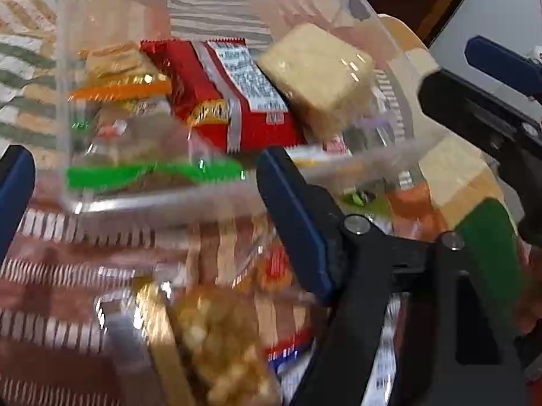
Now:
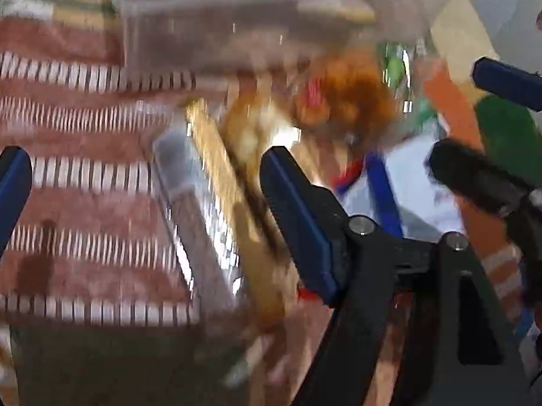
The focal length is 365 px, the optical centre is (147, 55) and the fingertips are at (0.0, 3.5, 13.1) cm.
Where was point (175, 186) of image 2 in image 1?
[123, 365]
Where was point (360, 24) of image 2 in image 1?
[345, 174]
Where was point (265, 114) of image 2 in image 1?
[216, 308]
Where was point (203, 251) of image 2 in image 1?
out of view
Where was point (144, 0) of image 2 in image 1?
[95, 201]
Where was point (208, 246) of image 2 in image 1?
out of view
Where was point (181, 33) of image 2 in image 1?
[135, 206]
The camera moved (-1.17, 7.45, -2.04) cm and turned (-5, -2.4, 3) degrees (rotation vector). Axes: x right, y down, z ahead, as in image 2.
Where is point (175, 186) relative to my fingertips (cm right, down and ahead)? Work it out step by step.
Match in image 1: (123, 365)
Lens distortion: too large to triangulate
Estimated depth ≈ 15.9 cm
Right of the camera ≈ 1.3 cm
Down from the camera ≈ 6.0 cm
Offset = (right, down, depth) - fingertips = (1.3, 6.0, 15.9) - (0.0, 3.5, 13.1) = (1.3, 2.5, 2.8) cm
Is that point where the fingertips would close? no
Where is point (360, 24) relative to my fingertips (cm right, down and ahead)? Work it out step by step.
Match in image 1: (345, 174)
Lens distortion: too large to triangulate
Estimated depth ≈ 21.6 cm
Right of the camera ≈ 14.4 cm
Down from the camera ≈ -2.1 cm
Offset = (right, down, depth) - fingertips = (14.4, -2.1, 21.6) - (0.0, 3.5, 13.1) = (14.4, -5.6, 8.5) cm
Is that point where the fingertips would close? no
